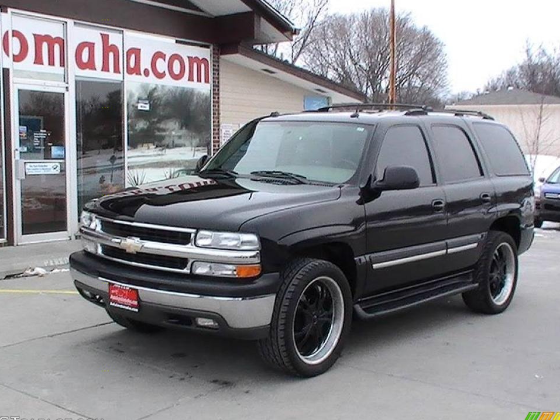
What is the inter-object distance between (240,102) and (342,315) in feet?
30.0

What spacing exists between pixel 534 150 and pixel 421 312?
120ft

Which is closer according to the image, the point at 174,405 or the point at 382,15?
the point at 174,405

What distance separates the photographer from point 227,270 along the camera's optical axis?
4656mm

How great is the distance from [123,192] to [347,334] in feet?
7.10

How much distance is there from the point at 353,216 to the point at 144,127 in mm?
7522

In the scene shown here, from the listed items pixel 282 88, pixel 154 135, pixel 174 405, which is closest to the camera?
pixel 174 405

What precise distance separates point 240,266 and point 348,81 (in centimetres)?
4571

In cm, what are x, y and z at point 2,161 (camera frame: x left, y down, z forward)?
(396, -70, 1000)

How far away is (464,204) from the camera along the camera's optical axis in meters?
6.65

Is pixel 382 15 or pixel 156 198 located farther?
pixel 382 15

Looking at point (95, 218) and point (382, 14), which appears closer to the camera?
point (95, 218)

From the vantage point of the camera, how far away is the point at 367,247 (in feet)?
18.1

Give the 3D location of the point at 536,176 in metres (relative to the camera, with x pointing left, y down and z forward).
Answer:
(-11.85, -1.55, 32.25)

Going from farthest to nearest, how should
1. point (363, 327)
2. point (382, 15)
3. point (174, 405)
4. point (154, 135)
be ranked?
point (382, 15) > point (154, 135) > point (363, 327) > point (174, 405)

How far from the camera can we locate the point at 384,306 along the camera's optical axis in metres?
5.77

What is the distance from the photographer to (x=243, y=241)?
4633 mm

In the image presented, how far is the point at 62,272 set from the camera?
30.2 feet

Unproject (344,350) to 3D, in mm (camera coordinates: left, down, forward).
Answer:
(-541, 1182, 5872)

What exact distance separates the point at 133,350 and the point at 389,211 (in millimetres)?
2384

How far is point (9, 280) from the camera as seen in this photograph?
8648mm

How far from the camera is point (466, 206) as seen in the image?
6.68 m

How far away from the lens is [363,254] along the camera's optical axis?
549 centimetres
